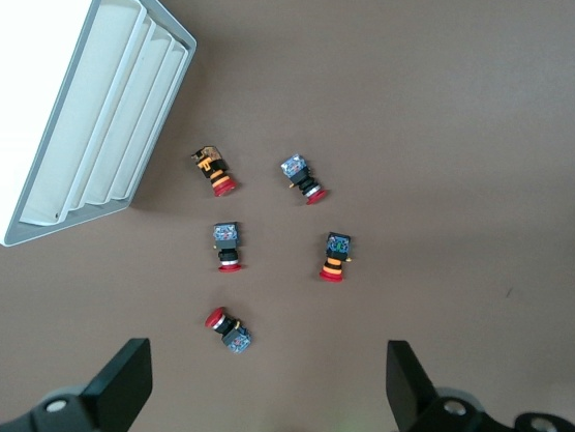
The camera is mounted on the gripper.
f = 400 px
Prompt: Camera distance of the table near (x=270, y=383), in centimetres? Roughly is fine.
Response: 70 centimetres

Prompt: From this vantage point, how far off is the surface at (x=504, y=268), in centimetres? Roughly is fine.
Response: 66 centimetres

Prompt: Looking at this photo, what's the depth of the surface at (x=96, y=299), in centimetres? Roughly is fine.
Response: 69 centimetres

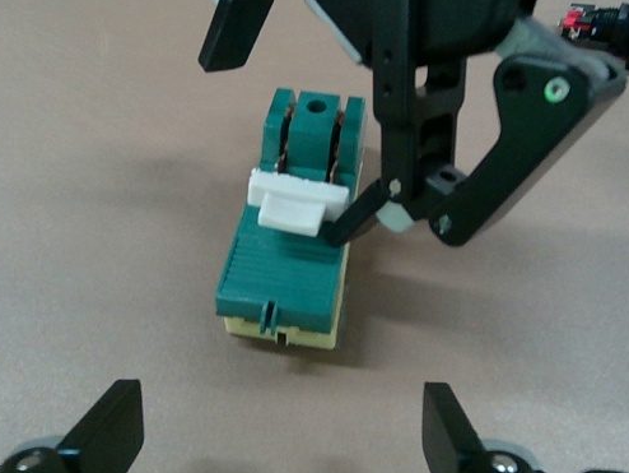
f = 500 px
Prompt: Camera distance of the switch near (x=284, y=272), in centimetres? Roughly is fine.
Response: 18 centimetres

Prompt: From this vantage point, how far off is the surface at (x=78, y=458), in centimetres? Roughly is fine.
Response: 12 centimetres

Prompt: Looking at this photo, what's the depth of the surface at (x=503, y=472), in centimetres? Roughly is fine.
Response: 10 centimetres

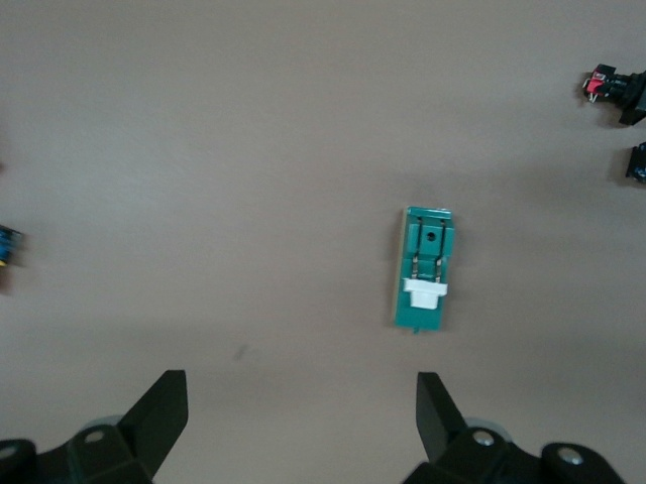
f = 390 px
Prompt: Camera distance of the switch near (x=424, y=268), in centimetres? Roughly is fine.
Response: 38 centimetres

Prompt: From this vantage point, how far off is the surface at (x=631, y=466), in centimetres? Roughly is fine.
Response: 40 centimetres

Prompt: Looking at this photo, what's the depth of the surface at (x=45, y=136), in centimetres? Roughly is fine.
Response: 44 centimetres

